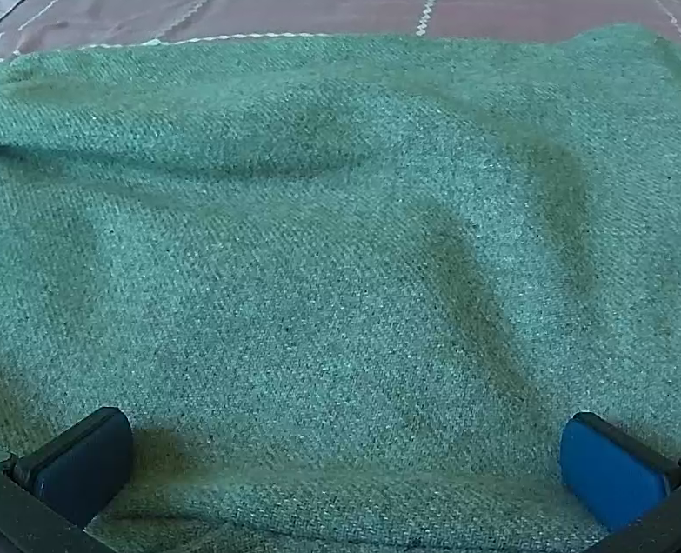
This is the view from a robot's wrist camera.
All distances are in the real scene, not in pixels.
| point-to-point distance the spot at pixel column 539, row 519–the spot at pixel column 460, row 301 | 6.3 centimeters |
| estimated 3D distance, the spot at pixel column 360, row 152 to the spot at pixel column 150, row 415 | 10.4 centimeters |
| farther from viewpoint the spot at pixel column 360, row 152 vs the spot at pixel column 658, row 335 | the spot at pixel column 360, row 152 |
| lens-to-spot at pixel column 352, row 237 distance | 18.1 centimeters |
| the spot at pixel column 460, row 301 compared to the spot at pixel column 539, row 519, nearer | the spot at pixel column 539, row 519 |
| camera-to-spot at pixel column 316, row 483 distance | 12.3 centimeters |
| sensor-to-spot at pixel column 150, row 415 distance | 14.1 centimeters |
